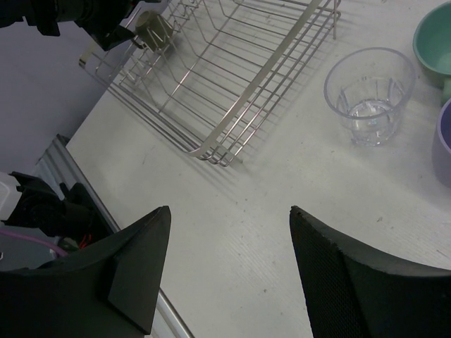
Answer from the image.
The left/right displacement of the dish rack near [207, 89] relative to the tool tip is 42 mm left.
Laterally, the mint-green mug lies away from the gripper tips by 225 mm right.
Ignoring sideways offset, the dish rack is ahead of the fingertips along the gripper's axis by 353 mm.
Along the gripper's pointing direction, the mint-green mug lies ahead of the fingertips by 231 mm.
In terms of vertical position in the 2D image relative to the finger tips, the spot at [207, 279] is further down.
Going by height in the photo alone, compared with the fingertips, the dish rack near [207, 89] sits higher.
